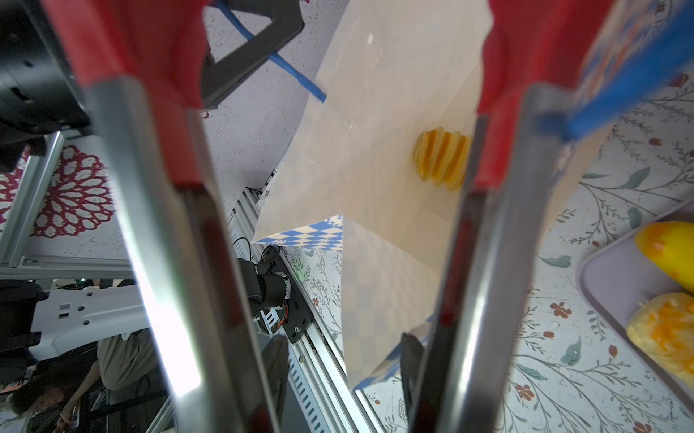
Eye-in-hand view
Were the pale ridged pastry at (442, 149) dragged directly away from the gripper, would it drift left or right in this view?
(A) right
(B) left
Answer:
(A)
With the gripper at the image centre, which of its sides is less likely to bump the lilac tray at (622, 280), right or left?
(A) left
(B) right
Answer:
(A)
